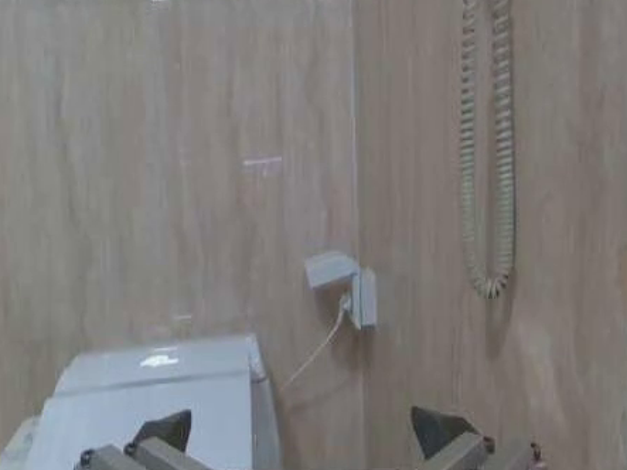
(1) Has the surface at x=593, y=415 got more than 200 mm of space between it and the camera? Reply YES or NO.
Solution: YES.
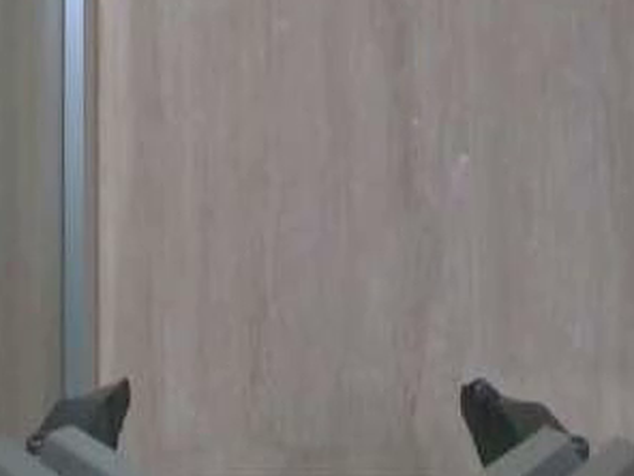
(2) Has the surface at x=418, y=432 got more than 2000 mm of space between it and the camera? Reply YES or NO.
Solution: NO.
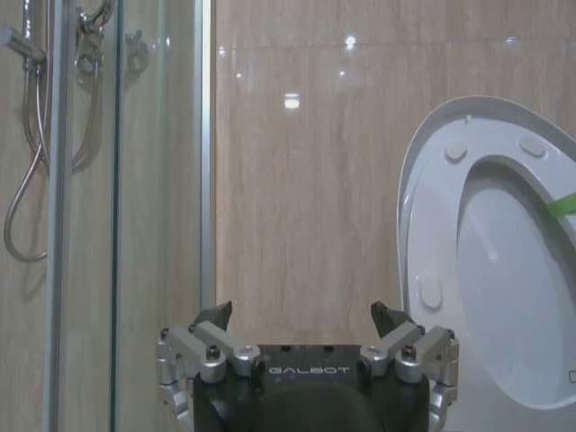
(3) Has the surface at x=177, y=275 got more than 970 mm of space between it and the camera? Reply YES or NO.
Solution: NO.
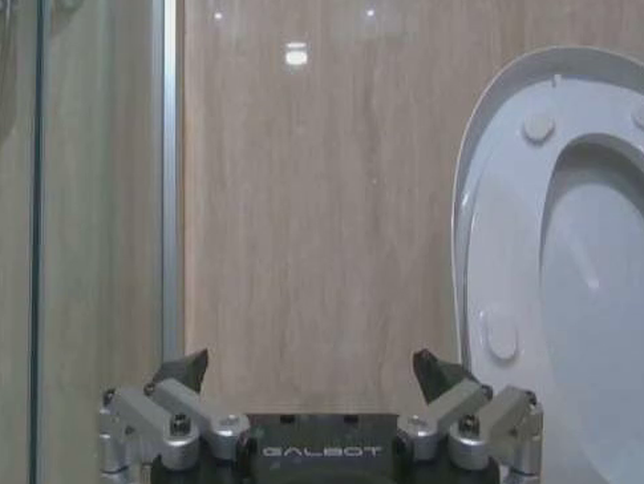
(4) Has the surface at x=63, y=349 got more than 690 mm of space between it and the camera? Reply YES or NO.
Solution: NO.
